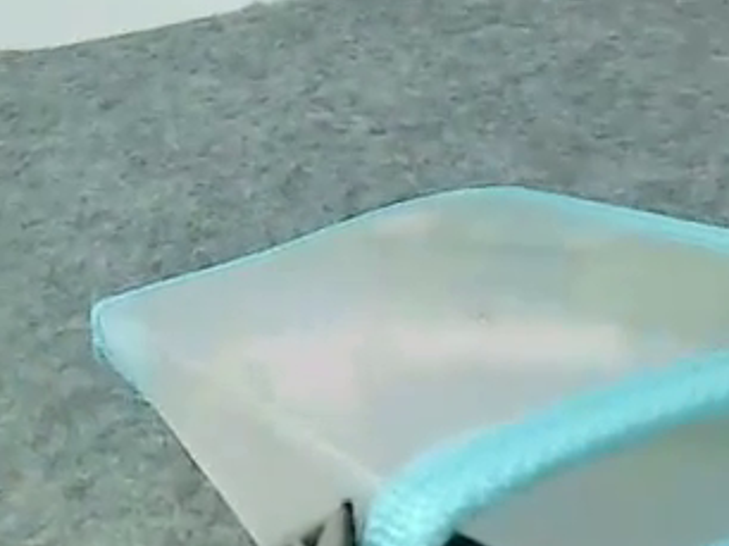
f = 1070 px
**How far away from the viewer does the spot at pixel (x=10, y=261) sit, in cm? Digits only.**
32.6

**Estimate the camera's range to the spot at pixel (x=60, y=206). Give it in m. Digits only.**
0.342

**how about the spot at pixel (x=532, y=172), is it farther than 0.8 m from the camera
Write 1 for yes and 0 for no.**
0

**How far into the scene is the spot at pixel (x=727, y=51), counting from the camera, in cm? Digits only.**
34.5

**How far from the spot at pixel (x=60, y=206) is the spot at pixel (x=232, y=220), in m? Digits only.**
0.057

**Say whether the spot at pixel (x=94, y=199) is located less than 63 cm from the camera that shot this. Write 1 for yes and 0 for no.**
1

